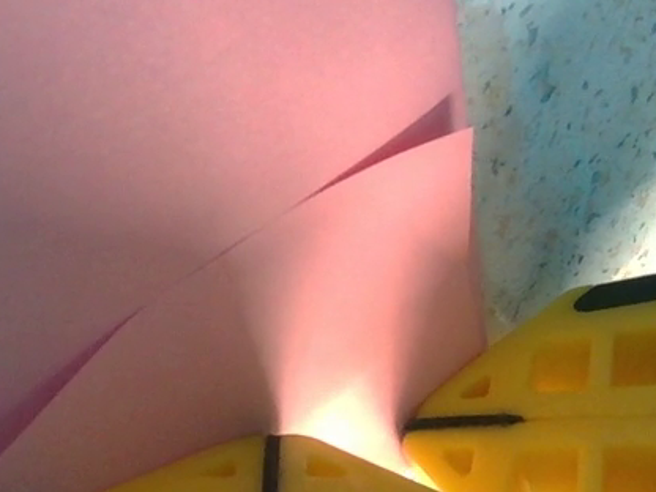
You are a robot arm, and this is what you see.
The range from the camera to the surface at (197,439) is 8.0 centimetres.
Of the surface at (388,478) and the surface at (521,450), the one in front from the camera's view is the surface at (388,478).
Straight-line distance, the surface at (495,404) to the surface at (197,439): 5.1 centimetres.
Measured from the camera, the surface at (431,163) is 8.8 centimetres away.
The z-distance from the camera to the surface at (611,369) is 9.7 centimetres.
